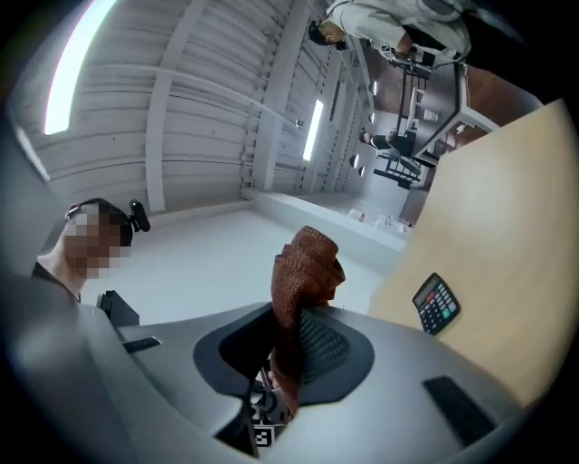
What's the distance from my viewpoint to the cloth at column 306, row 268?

0.097 m

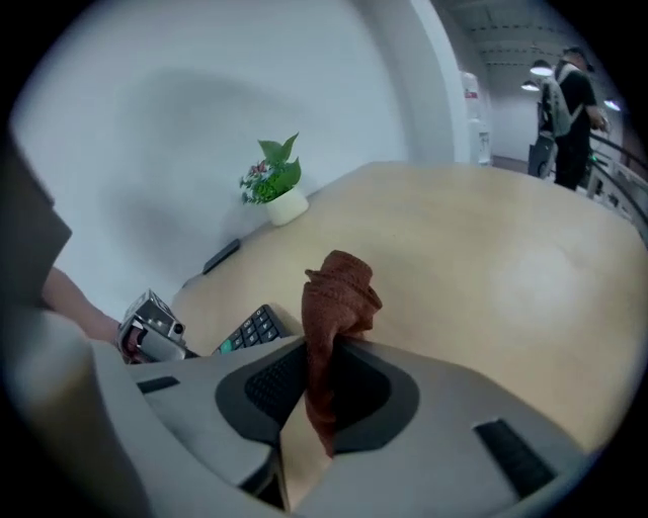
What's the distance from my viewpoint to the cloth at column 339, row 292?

0.100 m

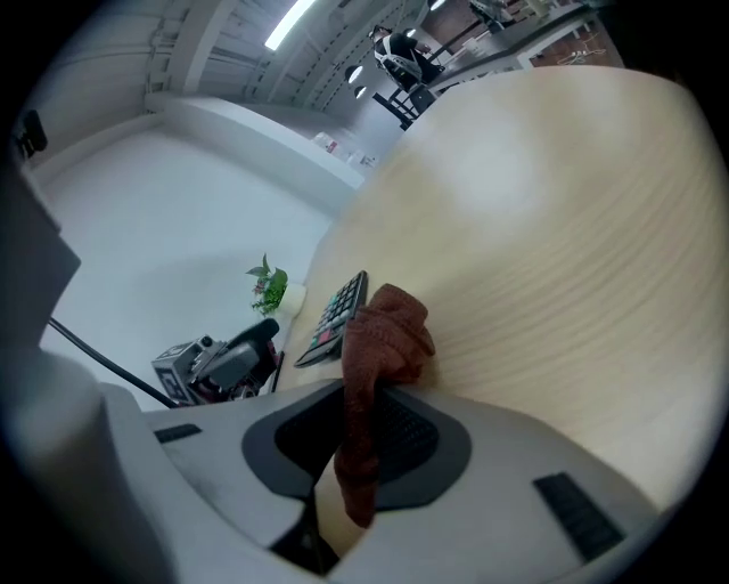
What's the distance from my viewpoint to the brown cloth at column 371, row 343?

0.095 m

